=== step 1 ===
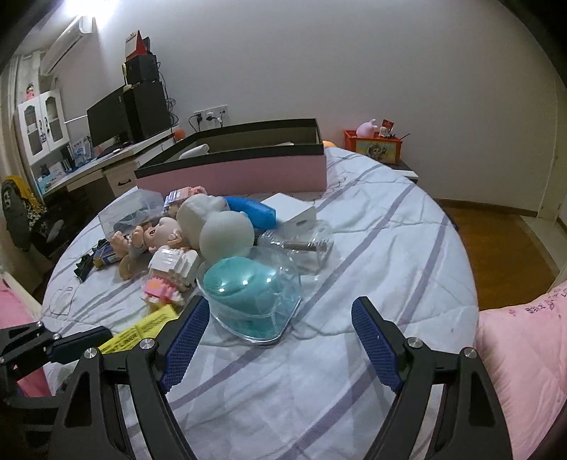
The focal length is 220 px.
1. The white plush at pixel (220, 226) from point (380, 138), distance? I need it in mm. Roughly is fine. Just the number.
1210
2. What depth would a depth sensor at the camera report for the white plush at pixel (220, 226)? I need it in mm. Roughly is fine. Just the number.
158
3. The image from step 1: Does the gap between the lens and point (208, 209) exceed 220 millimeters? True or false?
false
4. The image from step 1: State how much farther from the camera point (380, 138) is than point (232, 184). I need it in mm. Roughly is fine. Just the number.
768
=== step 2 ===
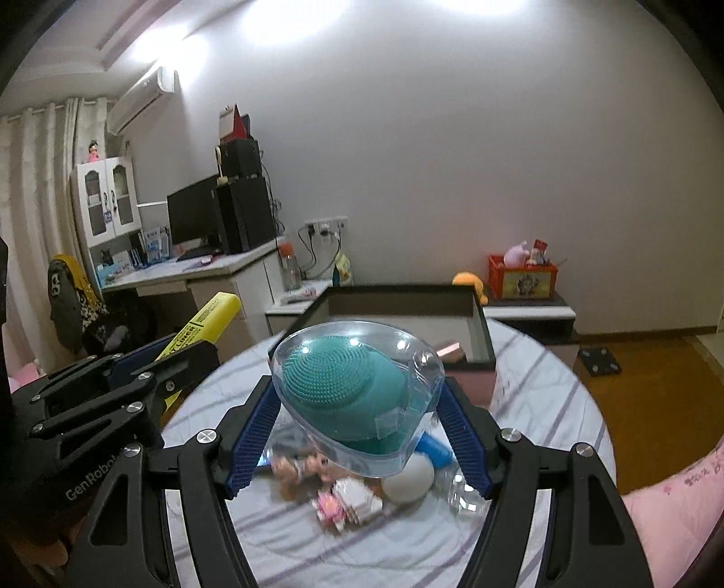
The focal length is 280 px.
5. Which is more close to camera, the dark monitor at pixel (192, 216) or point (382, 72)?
point (382, 72)
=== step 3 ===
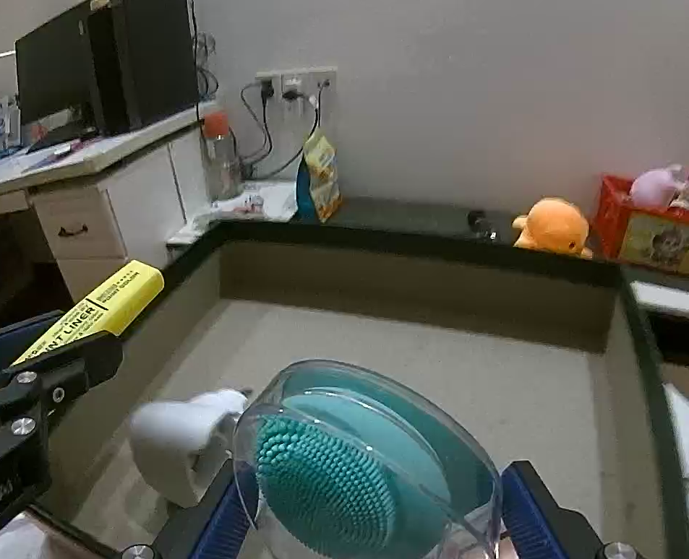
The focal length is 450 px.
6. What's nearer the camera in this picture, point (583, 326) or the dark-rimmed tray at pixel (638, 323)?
dark-rimmed tray at pixel (638, 323)
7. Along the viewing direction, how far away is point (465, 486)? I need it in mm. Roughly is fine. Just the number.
83
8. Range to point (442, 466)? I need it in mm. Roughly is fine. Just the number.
86
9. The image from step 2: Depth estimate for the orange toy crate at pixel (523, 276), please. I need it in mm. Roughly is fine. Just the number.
1105
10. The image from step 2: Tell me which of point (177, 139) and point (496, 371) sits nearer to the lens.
point (496, 371)
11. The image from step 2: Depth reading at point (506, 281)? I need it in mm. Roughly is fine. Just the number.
1137
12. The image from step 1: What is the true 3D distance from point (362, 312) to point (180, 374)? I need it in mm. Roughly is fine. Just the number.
88
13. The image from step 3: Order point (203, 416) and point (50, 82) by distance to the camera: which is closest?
point (203, 416)
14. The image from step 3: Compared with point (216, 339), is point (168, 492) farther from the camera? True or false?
false
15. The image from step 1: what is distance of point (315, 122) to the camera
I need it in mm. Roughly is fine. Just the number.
396
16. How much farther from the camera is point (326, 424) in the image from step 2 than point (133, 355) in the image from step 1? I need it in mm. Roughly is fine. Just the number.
24
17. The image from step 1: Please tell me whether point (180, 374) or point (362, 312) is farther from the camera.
point (362, 312)
